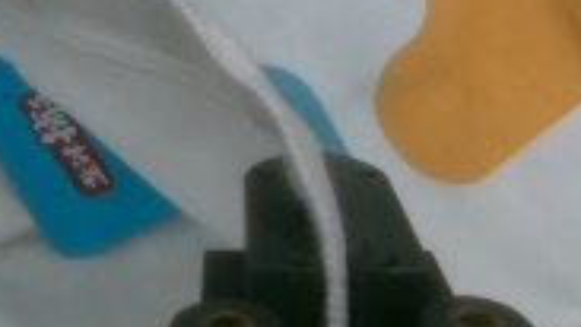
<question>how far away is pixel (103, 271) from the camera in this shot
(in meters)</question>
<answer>Maybe 0.224m.</answer>
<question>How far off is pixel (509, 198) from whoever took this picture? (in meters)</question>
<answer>Its depth is about 0.272m.</answer>
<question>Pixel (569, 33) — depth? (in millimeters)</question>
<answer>The camera is 306mm from pixel (569, 33).</answer>
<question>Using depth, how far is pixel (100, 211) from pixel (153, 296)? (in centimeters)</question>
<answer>They're about 3.4cm apart.</answer>
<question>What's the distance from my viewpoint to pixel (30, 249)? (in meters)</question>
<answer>0.224m.</answer>
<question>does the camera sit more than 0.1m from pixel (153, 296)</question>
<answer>yep</answer>
